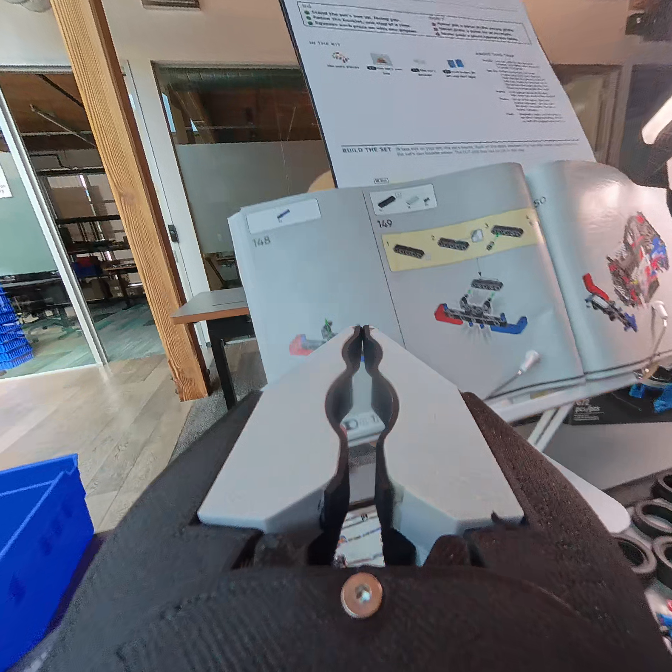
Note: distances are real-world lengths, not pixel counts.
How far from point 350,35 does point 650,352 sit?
40.6 cm

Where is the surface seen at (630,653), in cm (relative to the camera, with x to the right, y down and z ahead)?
(4.1, 4.4, 4.1)

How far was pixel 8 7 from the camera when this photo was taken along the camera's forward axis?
2.827m

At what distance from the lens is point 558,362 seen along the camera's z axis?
0.884 feet

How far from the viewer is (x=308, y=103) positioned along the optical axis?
3.491m

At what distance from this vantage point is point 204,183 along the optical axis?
341.5 centimetres

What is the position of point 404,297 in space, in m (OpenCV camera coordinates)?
(0.056, -0.029, 0.267)

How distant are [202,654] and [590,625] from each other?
0.179ft

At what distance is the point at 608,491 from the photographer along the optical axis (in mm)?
359

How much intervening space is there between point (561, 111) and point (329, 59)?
246 millimetres

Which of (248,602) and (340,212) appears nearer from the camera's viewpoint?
(248,602)

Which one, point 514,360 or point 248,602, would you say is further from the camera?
point 514,360

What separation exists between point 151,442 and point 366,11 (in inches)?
83.11

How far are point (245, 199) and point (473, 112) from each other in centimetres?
349.1

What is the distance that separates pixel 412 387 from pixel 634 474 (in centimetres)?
46.8

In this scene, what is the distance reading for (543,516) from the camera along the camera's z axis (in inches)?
2.33

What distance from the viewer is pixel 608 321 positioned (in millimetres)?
273

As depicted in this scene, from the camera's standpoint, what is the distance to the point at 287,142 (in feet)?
11.411

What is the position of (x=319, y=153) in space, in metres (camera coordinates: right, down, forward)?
(-0.132, -1.764, 3.526)

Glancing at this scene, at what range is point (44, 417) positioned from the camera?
249.6 cm
